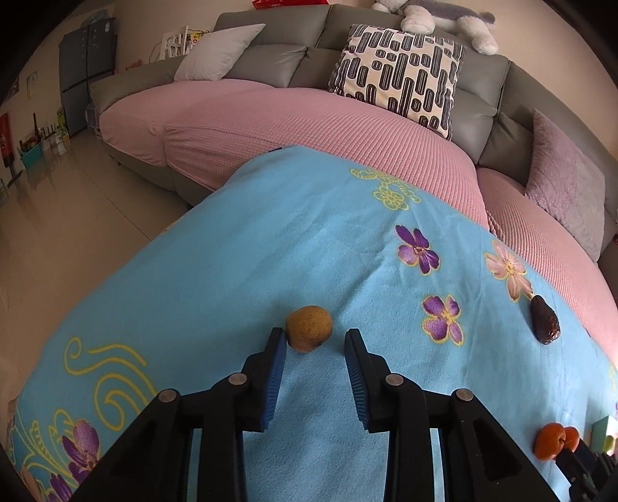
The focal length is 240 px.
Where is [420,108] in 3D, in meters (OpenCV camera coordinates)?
(0.296, -0.451, 0.489)

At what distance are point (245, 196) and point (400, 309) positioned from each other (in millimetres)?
149

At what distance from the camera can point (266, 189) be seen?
7.67 inches

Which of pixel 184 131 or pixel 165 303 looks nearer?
pixel 165 303

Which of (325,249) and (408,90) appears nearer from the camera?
(325,249)

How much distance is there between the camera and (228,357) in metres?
0.108

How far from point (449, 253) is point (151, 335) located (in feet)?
0.772

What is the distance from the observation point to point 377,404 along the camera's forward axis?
69 mm

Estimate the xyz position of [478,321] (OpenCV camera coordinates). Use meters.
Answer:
(0.132, 0.039, 0.153)

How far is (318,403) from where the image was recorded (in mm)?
105

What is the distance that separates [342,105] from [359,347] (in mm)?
575

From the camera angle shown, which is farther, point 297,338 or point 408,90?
point 408,90

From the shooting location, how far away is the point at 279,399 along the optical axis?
4.04 inches

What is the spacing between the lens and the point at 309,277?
0.149m

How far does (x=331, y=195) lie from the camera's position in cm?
20.6

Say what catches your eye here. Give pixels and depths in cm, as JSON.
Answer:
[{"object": "brown fruit", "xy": [309, 328], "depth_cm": 11.5}]

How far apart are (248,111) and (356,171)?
327 millimetres

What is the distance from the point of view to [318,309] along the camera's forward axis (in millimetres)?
121
